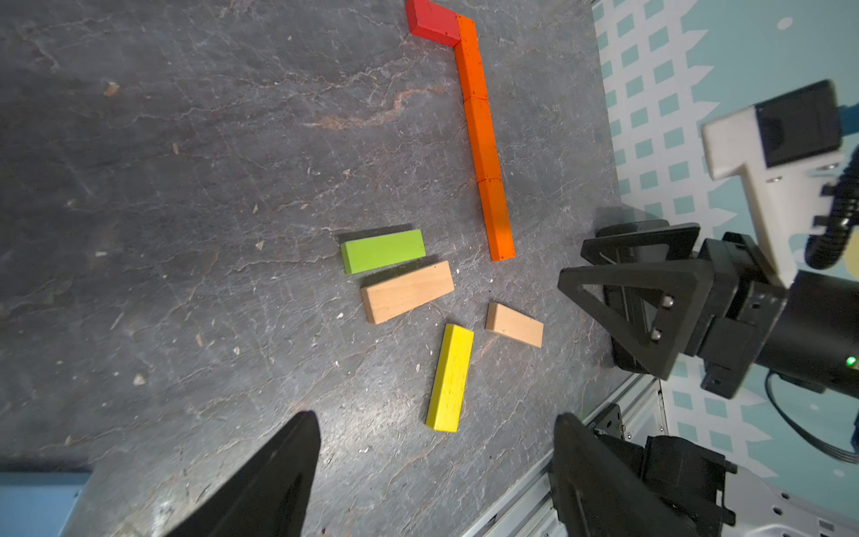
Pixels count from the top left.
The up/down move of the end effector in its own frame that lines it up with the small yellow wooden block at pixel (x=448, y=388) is 14 cm down.
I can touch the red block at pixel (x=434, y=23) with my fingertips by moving 0 cm right, 15 cm up and 33 cm forward.
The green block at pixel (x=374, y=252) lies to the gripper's left.
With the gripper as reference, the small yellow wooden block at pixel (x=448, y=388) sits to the right.
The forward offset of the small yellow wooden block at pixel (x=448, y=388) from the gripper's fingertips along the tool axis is 14 cm.
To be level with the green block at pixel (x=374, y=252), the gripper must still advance 16 cm.
